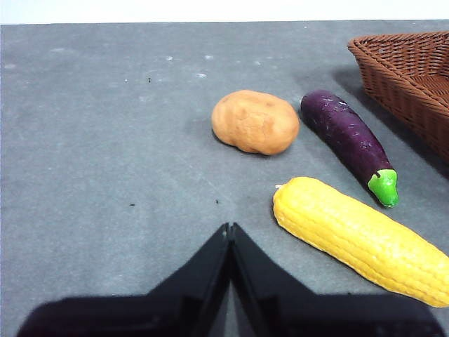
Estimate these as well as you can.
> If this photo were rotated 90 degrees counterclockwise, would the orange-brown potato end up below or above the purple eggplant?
below
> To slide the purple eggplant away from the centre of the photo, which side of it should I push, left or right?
left
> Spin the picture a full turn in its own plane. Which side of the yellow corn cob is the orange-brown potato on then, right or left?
left
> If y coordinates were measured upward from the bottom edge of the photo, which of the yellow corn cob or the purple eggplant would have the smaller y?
the yellow corn cob
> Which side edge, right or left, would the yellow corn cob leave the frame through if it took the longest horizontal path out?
left
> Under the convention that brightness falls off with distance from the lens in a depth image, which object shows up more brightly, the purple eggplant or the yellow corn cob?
the yellow corn cob
